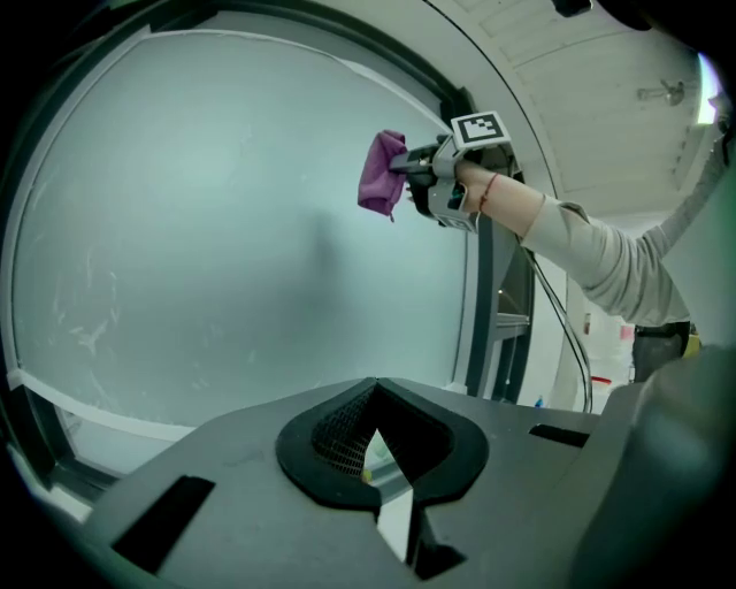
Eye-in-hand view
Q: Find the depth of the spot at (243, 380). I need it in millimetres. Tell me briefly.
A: Approximately 277 millimeters.
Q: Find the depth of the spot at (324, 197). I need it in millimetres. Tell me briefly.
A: Approximately 360 millimeters.
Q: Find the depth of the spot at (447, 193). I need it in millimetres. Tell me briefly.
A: Approximately 198 millimeters.
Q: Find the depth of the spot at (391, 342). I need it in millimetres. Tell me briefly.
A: Approximately 466 millimeters.
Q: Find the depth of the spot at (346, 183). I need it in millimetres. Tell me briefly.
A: Approximately 388 millimeters.
